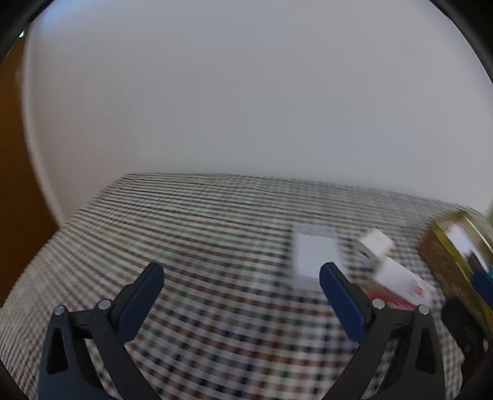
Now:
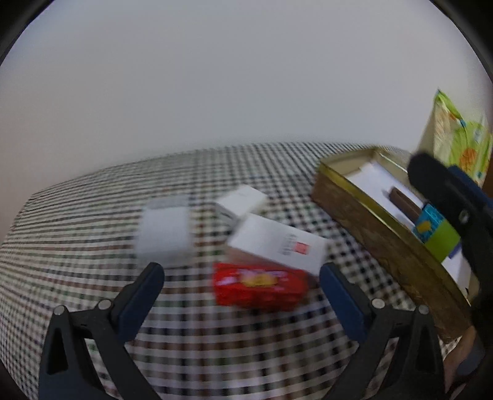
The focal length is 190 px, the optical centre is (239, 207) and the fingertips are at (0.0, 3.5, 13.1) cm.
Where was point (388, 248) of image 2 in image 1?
[464, 301]
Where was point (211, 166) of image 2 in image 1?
[339, 202]
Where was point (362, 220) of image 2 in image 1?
[453, 276]
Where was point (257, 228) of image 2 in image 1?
[393, 270]
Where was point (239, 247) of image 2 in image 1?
[383, 284]
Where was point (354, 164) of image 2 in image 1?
[446, 224]
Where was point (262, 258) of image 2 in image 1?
[398, 296]
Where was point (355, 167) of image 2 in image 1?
[445, 227]
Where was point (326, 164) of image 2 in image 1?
[437, 224]
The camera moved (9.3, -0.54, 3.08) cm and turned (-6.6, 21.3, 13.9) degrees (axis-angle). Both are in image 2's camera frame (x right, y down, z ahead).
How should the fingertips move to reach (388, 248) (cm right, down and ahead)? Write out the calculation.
Match in image 1: (464, 301)
Lens distortion: too large to triangulate
Depth by eye ≈ 14.8 cm
Right of the camera ≈ 15.3 cm
Down from the camera ≈ 4.2 cm
From the fingertips = (right, down, depth) − fingertips = (15.3, 4.2, 14.8) − (0.0, 3.5, 13.1) = (15.3, 0.7, 1.7) cm
Between the fingers? no
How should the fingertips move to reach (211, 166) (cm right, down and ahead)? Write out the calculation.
Match in image 1: (339, 202)
Lens distortion: too large to triangulate
Depth by eye ≈ 31.5 cm
Right of the camera ≈ -4.8 cm
Down from the camera ≈ -6.9 cm
From the fingertips = (right, down, depth) − fingertips = (-4.8, -6.9, 31.5) − (0.0, 3.5, 13.1) = (-4.8, -10.4, 18.4) cm
Between the fingers? no
